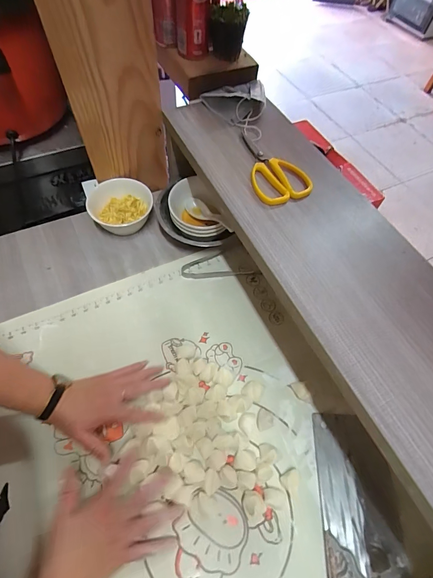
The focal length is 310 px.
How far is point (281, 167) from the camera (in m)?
0.479
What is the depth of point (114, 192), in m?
0.590
